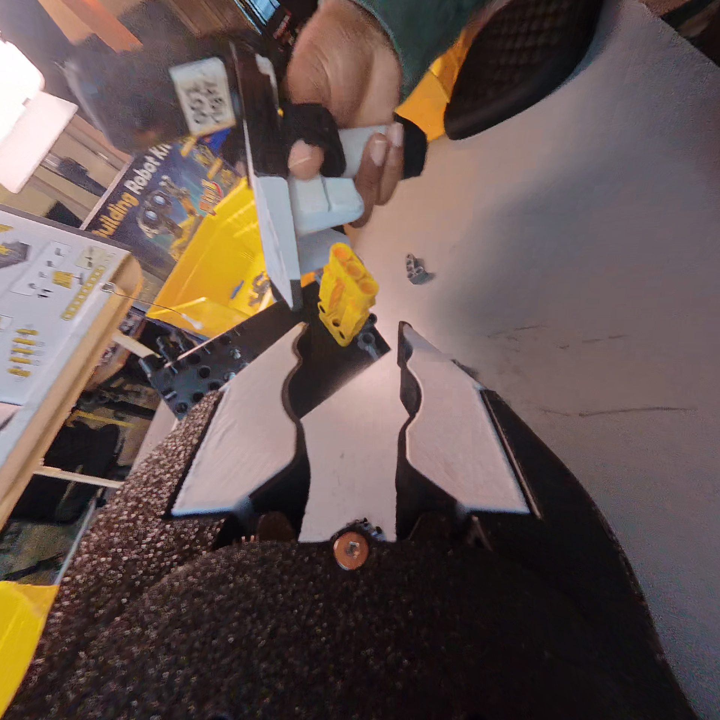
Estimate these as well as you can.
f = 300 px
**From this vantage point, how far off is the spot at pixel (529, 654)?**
4.1 cm from the camera.

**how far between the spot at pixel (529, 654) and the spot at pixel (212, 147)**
Estimated: 77.4 cm.

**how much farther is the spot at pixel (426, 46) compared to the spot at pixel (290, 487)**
My estimate is 13.3 cm.

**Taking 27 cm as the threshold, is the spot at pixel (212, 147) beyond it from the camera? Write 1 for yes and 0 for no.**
1

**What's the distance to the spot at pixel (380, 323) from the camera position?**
26.6 cm.

